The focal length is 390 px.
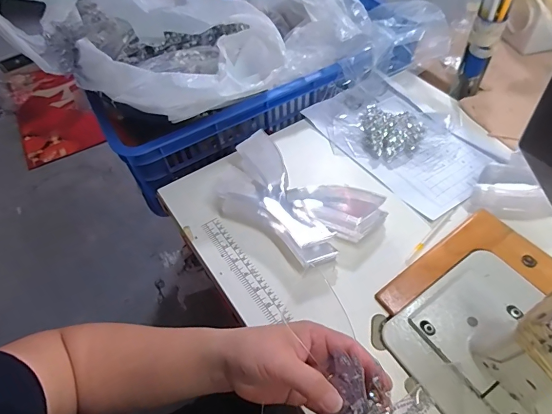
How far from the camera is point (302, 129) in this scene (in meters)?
0.669

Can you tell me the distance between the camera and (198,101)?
1.761ft

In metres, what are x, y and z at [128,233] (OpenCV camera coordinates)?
(-0.536, 0.095, 1.413)

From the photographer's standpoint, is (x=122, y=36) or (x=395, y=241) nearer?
(x=395, y=241)

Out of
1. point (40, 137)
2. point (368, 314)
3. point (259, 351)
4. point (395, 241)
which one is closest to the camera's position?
point (259, 351)

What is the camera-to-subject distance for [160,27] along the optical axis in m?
0.578

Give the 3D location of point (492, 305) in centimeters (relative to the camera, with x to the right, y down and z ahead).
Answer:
(24.1, 11.0, 43.3)

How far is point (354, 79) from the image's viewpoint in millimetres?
702

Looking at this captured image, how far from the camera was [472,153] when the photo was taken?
60.5 cm

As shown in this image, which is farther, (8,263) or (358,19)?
(8,263)

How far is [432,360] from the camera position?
0.416 metres

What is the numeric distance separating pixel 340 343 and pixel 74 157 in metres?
1.714

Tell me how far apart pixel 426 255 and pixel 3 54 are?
245.1cm

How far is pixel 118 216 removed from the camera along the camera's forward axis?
1.470 meters

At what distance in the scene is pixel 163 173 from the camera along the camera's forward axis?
2.118 ft

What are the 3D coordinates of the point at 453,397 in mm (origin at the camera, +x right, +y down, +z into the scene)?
(181, 194, 396)

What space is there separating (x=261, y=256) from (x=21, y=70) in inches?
85.58

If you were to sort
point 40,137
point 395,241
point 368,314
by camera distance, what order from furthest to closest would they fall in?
point 40,137, point 395,241, point 368,314

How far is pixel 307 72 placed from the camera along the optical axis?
65.9 cm

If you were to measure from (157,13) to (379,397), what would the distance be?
574 mm

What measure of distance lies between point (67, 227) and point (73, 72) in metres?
1.036

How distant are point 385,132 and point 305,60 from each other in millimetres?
189

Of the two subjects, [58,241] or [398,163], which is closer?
[398,163]
